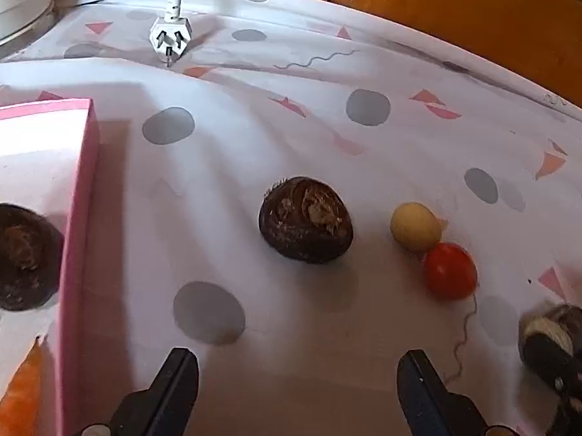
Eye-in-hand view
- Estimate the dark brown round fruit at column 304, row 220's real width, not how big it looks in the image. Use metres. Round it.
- About 0.04 metres.
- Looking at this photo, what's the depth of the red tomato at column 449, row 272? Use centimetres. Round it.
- About 19 centimetres.
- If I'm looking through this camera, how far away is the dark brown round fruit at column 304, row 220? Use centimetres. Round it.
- About 18 centimetres.
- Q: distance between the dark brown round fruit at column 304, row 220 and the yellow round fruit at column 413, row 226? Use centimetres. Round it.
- About 6 centimetres.
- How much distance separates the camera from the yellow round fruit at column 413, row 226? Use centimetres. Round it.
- About 20 centimetres.
